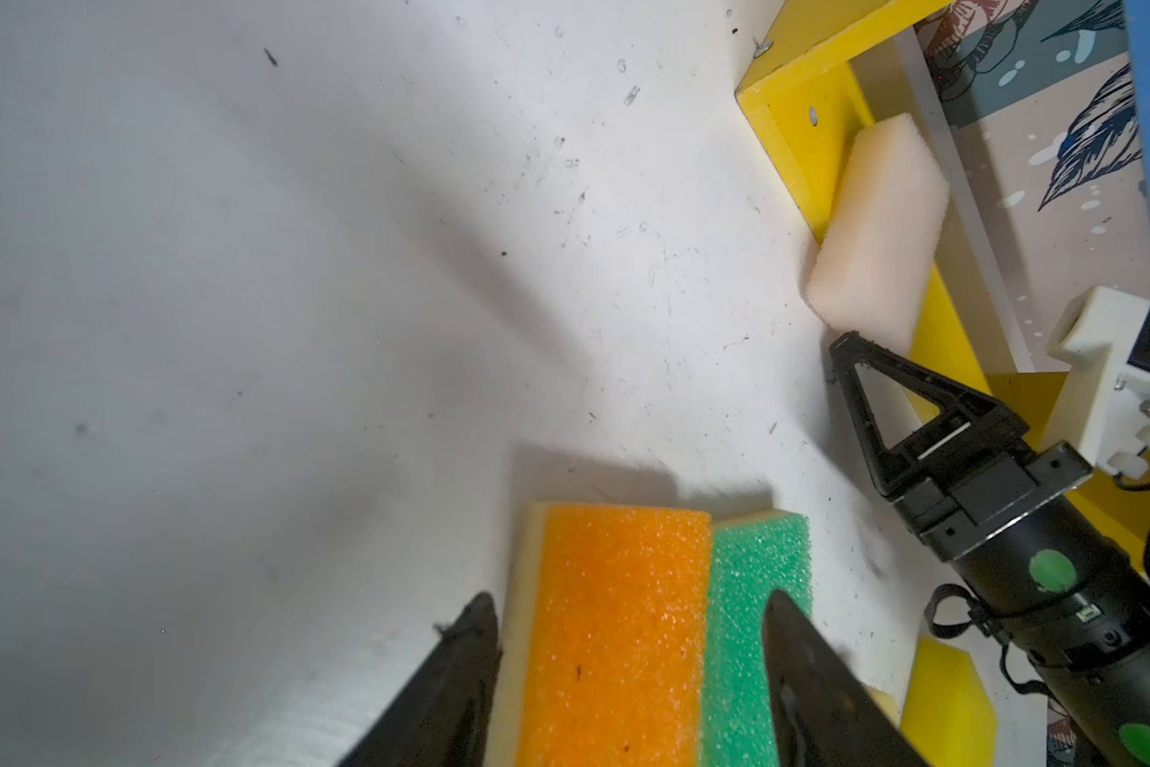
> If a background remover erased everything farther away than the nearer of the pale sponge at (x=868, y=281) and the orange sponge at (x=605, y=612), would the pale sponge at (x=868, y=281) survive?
no
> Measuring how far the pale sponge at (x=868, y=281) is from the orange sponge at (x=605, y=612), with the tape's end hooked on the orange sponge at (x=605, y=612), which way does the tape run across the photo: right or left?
right
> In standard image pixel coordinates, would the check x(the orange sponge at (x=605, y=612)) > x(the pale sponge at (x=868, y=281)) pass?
no
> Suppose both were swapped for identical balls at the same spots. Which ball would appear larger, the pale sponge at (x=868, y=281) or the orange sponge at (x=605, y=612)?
the orange sponge
